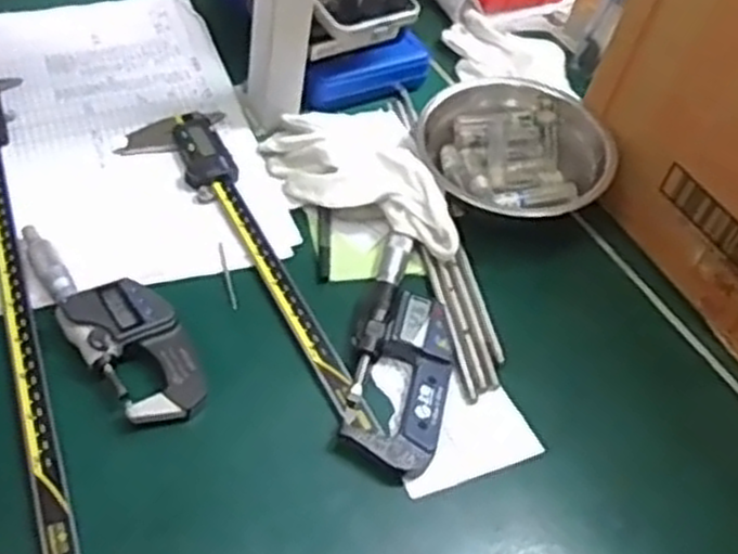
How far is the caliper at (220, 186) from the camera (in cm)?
53.5
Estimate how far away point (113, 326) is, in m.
0.48
